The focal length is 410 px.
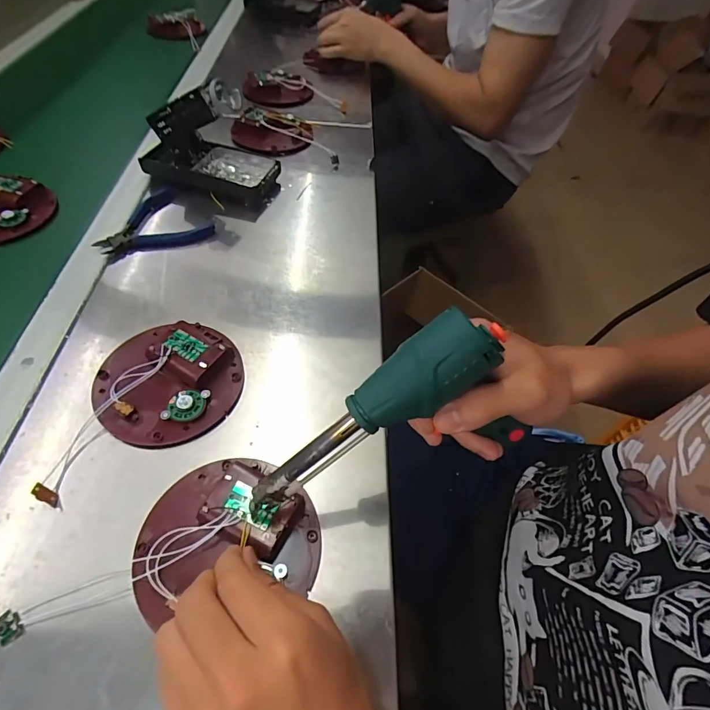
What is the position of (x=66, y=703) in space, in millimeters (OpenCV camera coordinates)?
(-167, 202, 240)

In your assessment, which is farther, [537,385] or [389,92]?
[389,92]

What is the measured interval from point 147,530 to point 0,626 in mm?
91

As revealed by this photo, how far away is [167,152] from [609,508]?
0.622 m

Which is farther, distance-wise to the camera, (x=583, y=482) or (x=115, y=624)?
(x=583, y=482)

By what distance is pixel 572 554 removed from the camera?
11.23 inches

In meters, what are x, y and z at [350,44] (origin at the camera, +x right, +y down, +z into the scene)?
(-0.010, -0.602, 0.799)

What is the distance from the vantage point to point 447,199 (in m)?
1.009

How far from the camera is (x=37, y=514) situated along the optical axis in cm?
29.5

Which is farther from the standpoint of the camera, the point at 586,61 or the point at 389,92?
the point at 389,92

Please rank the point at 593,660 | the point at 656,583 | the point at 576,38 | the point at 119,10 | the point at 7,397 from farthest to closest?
the point at 119,10, the point at 576,38, the point at 7,397, the point at 593,660, the point at 656,583

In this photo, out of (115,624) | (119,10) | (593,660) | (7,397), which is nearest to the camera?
(593,660)

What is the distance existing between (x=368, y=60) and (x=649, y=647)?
1.001 meters

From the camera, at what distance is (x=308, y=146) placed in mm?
626

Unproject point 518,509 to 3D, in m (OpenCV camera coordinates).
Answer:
(0.145, 0.137, 0.367)

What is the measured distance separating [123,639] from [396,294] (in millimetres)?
911

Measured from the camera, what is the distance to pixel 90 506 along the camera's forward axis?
0.990ft

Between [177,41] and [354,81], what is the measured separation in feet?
1.443

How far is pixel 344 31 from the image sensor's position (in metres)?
0.775

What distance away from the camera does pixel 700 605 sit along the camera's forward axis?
0.593 feet

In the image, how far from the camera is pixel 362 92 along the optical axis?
0.820 metres

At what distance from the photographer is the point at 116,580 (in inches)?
10.84

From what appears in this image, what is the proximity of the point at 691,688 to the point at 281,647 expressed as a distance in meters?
0.177
